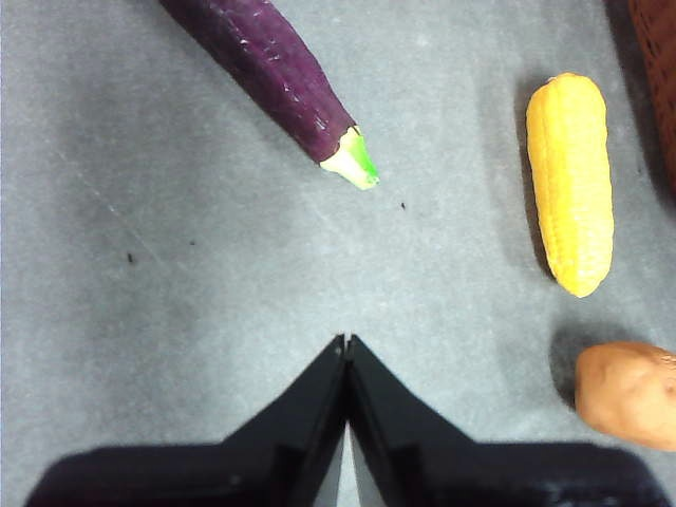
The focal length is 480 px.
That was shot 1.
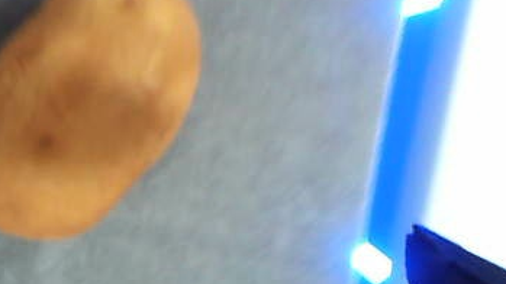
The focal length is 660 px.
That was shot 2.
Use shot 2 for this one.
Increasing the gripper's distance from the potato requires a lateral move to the right.
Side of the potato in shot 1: right.
